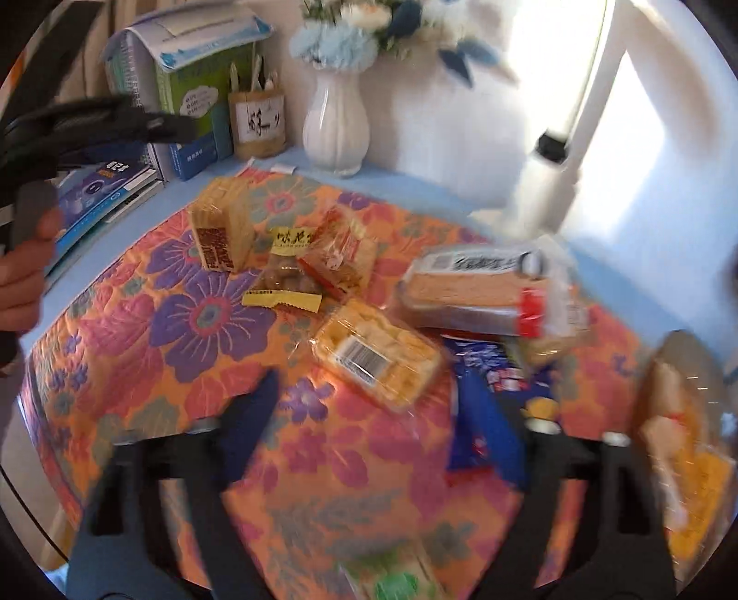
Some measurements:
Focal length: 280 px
distance the surface at x=275, y=279 and the surface at x=512, y=231
Give it in meters.
About 0.264 metres
distance the surface at x=360, y=233 and the surface at x=409, y=441
Give it in meters.
About 0.164 metres
distance the surface at x=601, y=211 and the surface at x=363, y=195
Give it in meters.
About 0.333 metres
Give me the range from the camera to the surface at x=363, y=195. Give it in meters.
About 0.329 metres
What is the depth value of the surface at x=409, y=441? Give it in meters.
About 0.163 metres
